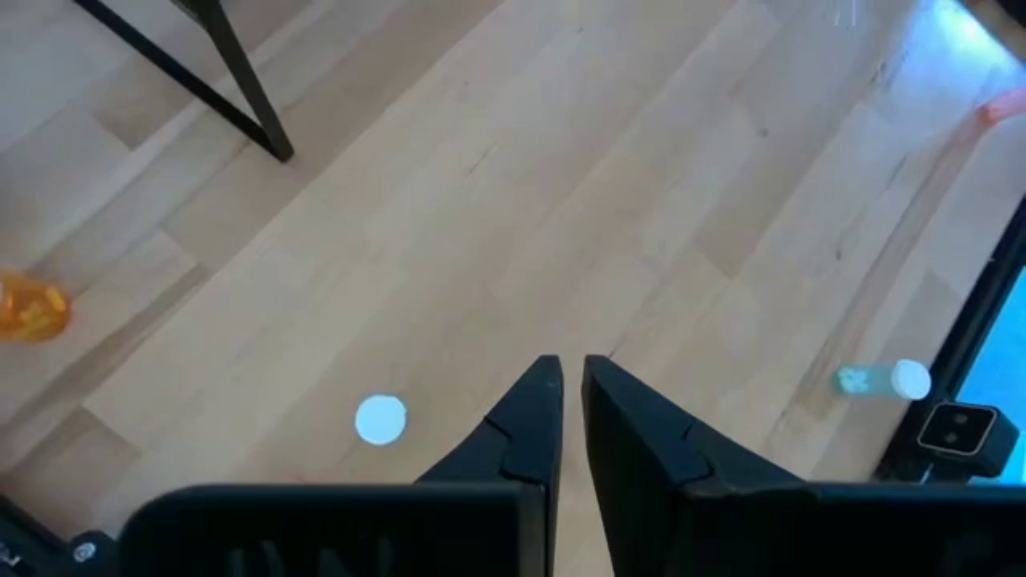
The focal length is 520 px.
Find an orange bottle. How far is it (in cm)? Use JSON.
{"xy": [34, 303], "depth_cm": 29.6}
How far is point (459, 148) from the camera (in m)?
0.378
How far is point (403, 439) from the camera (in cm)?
34.0
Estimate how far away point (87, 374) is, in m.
0.308
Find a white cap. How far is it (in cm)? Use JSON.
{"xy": [909, 375], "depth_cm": 36.0}
